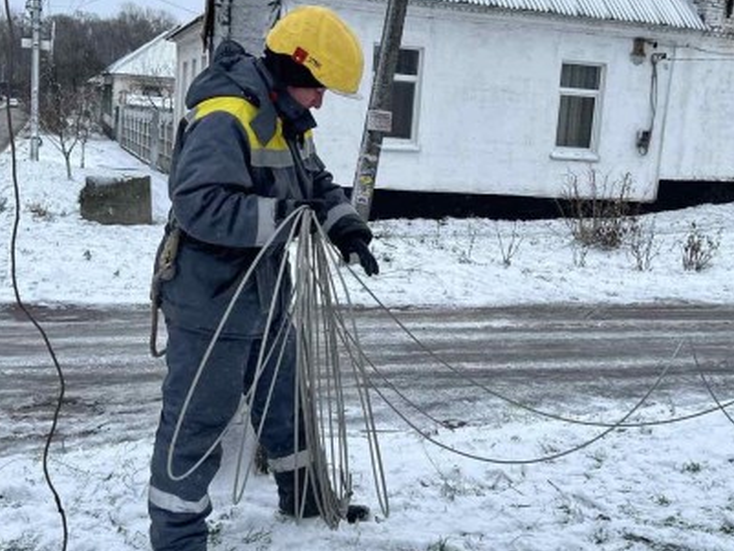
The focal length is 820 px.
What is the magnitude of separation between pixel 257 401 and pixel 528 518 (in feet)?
3.94

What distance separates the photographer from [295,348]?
3053mm

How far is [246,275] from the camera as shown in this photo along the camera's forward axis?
2.72m

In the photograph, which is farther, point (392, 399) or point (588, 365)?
point (588, 365)

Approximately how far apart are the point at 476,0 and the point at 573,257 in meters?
5.42

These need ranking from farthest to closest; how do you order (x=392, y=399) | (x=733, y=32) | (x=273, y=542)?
(x=733, y=32) > (x=392, y=399) > (x=273, y=542)

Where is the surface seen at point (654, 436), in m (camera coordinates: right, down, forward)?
(1.52, 0.85, 4.34)

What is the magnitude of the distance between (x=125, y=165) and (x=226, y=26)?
21329 mm

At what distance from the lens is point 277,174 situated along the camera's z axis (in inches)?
114

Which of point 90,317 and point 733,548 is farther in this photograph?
point 90,317

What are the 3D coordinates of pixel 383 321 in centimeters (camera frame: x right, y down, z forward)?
(16, 43, 788)

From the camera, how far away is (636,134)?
15439mm

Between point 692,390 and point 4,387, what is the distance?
183 inches

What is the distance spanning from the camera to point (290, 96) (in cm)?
283

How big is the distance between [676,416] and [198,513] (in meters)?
3.08

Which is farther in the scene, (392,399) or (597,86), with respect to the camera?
(597,86)

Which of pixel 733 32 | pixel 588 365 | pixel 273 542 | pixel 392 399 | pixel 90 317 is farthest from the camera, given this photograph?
pixel 733 32

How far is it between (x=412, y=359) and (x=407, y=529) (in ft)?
10.6

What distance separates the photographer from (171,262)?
2.79m

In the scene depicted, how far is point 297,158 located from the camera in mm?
3046

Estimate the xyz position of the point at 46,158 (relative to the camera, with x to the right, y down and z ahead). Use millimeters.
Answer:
(-9967, -3660, 25658)

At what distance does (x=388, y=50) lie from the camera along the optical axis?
30.8ft

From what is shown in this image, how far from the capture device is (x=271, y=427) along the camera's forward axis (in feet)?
10.2
